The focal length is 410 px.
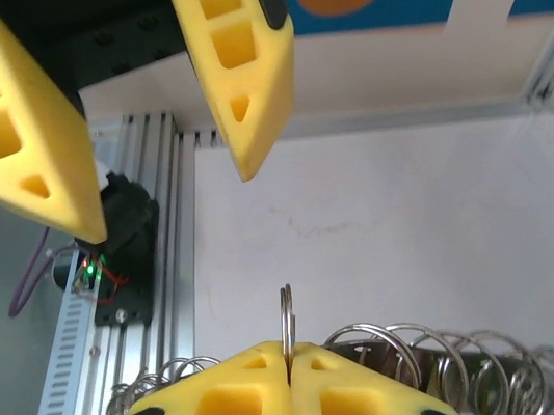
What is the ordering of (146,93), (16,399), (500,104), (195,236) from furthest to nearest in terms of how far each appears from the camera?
(500,104) → (146,93) → (195,236) → (16,399)

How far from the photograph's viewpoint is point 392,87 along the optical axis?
2.567ft

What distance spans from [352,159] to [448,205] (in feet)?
0.549

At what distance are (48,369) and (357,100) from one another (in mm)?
665

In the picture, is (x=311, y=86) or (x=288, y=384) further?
(x=311, y=86)

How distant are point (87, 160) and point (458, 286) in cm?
50.7

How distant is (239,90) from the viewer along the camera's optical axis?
9.7cm

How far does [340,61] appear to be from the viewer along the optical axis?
722 mm

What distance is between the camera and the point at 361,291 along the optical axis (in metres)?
0.526

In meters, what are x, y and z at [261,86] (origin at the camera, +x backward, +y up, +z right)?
(-0.098, 0.029, -0.004)

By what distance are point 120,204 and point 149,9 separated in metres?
0.350

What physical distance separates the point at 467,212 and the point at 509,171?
0.398ft

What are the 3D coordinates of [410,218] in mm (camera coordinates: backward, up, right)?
(-594, -16, 195)

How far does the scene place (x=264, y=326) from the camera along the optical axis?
1.646ft

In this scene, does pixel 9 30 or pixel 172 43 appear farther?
pixel 172 43

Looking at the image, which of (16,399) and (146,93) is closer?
(16,399)

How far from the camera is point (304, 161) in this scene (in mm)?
677

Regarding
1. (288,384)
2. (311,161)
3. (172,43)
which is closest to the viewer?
(288,384)

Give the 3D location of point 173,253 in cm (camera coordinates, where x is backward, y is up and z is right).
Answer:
(-57.8, -6.5, -14.6)

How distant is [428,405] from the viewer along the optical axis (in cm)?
6.3

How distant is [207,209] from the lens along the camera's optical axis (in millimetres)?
621

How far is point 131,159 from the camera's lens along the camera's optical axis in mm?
690

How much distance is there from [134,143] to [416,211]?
480 mm
